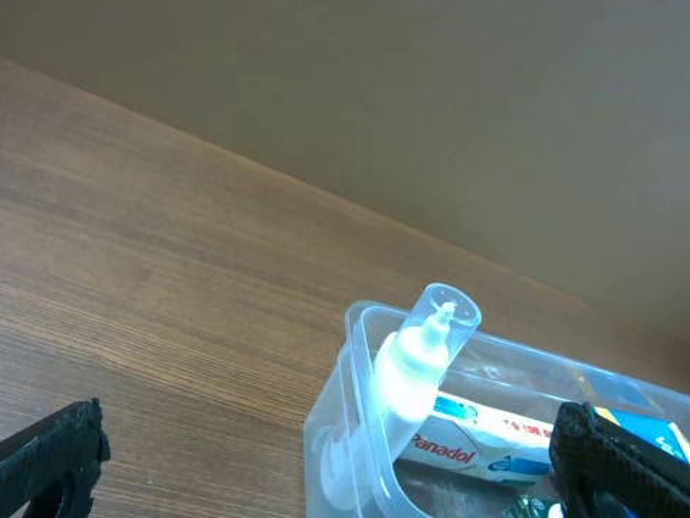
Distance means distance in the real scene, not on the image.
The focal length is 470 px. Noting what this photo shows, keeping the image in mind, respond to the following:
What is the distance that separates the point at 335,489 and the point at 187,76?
47.9 centimetres

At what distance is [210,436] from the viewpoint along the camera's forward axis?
26.8cm

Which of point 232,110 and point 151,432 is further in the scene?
point 232,110

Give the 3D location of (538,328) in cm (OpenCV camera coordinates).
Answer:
(23.1, 8.4, 56.5)

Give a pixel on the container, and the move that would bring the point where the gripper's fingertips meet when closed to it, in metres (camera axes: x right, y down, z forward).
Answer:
(351, 417), offset (0.007, 0.043, 0.131)

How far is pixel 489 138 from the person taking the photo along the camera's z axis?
57.8cm

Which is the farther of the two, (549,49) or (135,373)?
(549,49)

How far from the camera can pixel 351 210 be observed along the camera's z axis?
60.2 centimetres

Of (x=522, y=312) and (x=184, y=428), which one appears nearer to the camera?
(x=184, y=428)

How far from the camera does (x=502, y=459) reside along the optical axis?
310 millimetres

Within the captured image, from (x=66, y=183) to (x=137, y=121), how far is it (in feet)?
0.574

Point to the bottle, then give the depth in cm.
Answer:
(408,359), 22.4 cm

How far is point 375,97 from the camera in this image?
21.65 inches

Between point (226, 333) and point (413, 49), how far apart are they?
1.237ft

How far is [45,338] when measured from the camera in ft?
0.885

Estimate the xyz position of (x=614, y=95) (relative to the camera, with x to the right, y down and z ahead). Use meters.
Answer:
(0.314, -0.190, 0.551)

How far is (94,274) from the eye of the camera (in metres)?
0.327

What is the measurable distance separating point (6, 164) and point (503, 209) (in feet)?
1.831

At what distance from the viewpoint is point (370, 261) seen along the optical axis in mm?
519
